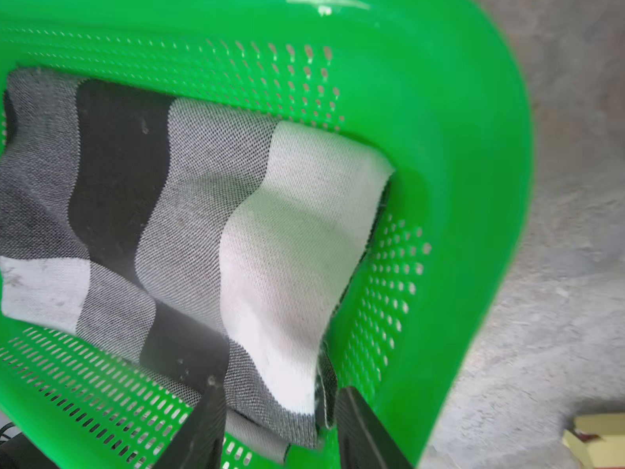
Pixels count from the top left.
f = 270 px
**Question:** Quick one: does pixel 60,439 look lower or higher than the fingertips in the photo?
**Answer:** lower

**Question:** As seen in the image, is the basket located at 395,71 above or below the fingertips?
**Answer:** above

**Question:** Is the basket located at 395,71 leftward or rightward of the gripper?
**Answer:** right

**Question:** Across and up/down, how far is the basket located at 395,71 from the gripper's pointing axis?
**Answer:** right 3.7 centimeters, up 9.5 centimeters

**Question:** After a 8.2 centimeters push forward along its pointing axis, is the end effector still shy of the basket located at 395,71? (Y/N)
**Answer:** N

